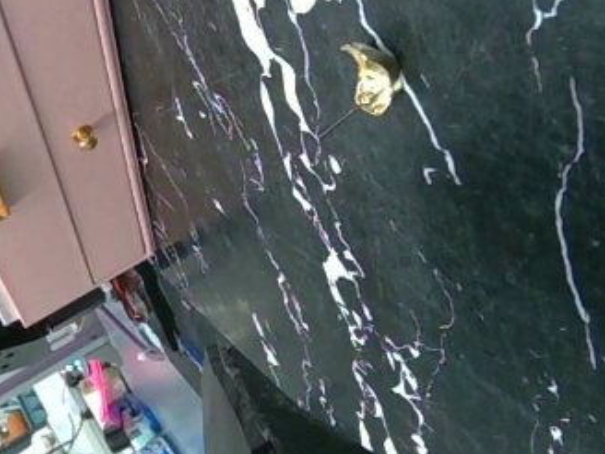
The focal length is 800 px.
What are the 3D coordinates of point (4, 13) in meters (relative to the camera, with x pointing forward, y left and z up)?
(0.241, 0.093, 0.067)

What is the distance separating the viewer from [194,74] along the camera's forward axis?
239 millimetres

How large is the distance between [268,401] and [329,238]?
110 millimetres

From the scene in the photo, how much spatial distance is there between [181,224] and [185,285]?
6.3 cm

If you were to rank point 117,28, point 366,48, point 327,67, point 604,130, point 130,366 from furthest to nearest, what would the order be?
point 130,366 > point 117,28 > point 327,67 > point 366,48 > point 604,130

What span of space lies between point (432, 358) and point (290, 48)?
8.0 cm

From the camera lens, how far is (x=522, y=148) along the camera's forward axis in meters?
0.135

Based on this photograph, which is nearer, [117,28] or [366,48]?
[366,48]

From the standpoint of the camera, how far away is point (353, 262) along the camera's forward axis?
21.2 centimetres

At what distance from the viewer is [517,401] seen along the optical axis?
0.581 ft

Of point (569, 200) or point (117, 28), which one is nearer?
point (569, 200)

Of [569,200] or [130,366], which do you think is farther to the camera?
[130,366]

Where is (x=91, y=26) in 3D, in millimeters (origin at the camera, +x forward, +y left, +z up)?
(271, 73, 69)

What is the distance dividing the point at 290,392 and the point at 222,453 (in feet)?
0.714

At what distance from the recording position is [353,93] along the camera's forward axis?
0.169 metres

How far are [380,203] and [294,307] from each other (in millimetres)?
95

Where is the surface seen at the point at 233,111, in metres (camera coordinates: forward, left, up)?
(0.228, 0.020, 0.032)

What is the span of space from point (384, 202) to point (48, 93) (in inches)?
5.95

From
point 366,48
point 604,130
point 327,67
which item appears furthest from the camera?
point 327,67

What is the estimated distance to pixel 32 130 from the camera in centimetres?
28.5

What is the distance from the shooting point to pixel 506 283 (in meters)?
0.158

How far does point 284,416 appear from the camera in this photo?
10.4 centimetres

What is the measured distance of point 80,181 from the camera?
327 mm
